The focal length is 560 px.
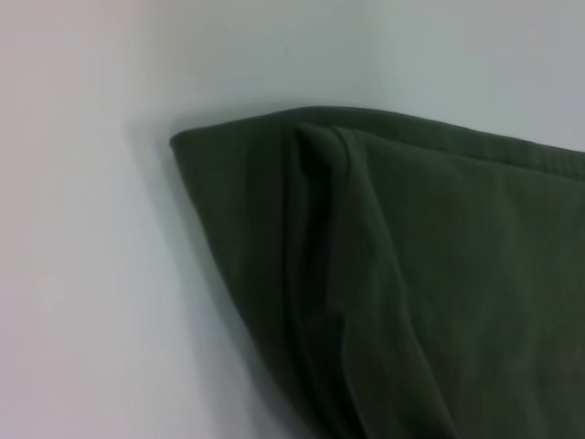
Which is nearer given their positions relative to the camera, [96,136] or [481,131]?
[96,136]

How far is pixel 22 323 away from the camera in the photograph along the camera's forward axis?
15.5 cm

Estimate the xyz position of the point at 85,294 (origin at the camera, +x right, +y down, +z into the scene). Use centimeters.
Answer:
(-5.9, 2.1, 16.5)

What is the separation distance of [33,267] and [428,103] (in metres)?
0.194

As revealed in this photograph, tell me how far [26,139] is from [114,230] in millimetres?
36

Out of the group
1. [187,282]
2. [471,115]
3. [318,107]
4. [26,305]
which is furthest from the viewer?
[471,115]

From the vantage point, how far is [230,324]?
18.8 cm

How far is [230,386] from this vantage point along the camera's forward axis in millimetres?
183

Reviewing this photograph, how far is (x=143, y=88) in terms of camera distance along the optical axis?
0.190 metres

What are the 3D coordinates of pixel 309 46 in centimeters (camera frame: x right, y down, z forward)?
(1.0, -7.5, 23.6)

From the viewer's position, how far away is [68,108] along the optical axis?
6.90 inches

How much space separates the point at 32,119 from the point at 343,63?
13.3cm

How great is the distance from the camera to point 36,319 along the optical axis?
0.514 feet

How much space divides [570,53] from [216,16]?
0.840 ft

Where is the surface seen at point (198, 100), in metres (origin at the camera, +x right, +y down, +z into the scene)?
(-0.031, -0.044, 0.201)

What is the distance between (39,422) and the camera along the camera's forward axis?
0.151 m

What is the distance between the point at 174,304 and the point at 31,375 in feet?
0.148

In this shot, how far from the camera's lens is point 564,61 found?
0.353 meters

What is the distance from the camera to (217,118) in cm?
20.4

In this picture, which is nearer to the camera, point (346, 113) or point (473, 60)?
point (346, 113)

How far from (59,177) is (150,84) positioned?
4.6cm

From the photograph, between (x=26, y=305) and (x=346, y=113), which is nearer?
(x=26, y=305)

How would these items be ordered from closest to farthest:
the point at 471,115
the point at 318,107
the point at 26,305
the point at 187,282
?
the point at 26,305
the point at 187,282
the point at 318,107
the point at 471,115
